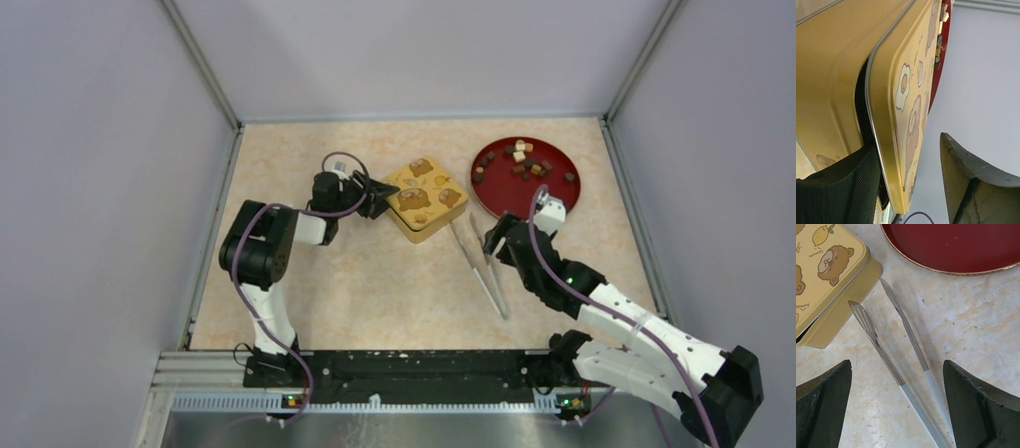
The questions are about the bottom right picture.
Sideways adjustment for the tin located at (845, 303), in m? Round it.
My estimate is 0.08m to the left.
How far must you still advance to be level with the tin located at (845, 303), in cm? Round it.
The tin located at (845, 303) is 16cm ahead.
